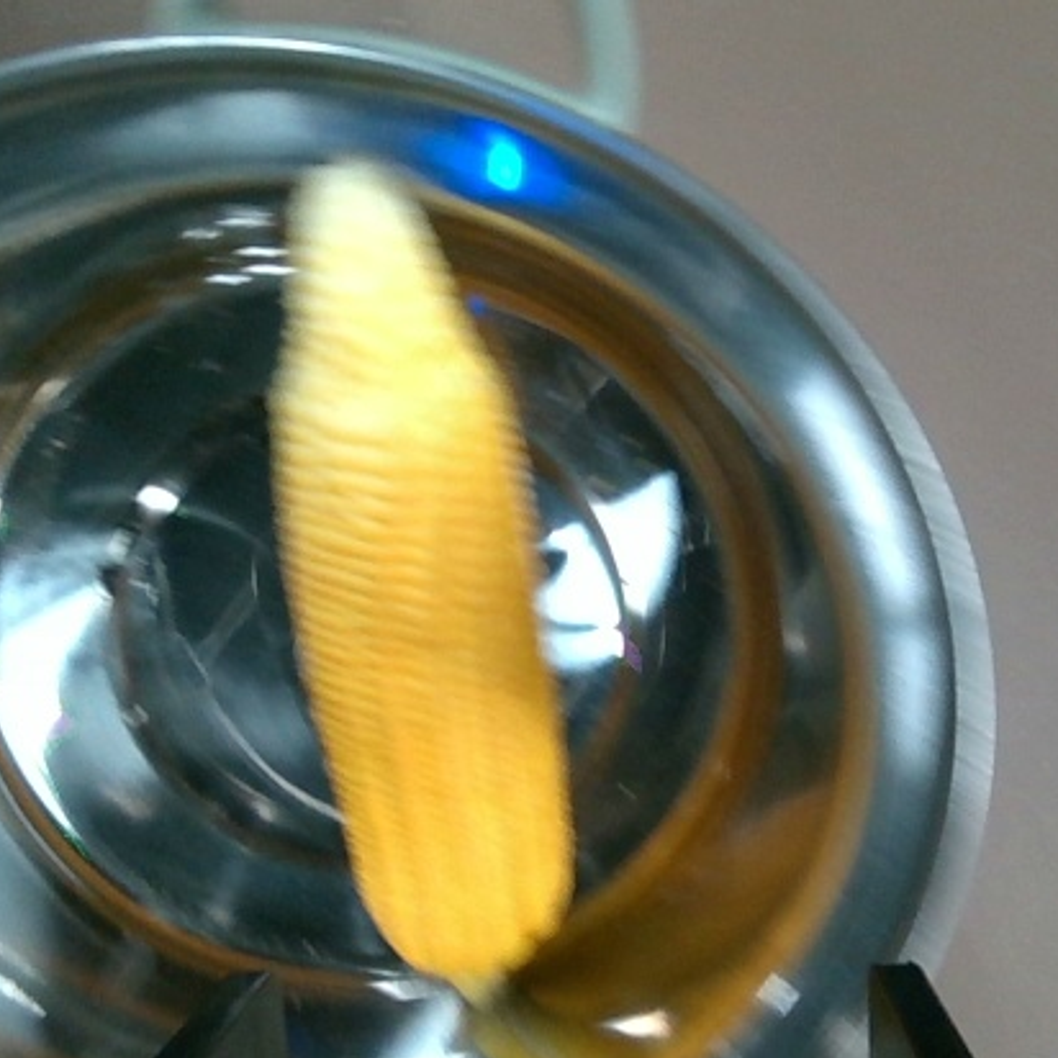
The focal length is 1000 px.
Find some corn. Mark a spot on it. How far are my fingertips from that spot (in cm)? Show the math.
Where the fingertips would meet: at (579, 982), depth ≈ 16.4 cm
Corn: at (422, 668), depth ≈ 24.0 cm
Ahead = object depth - fingertip depth = 24.0 - 16.4 = 7.6 cm
Right of the fingertips ≈ -4.3 cm
Down from the fingertips ≈ -4.8 cm
Total distance = √(ahead² + right² + down²) = √(7.6² + (-4.3)² + (-4.8)²) = 10.0 cm
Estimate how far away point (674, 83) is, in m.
0.271
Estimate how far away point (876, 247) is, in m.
0.292
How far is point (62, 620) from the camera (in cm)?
28.4
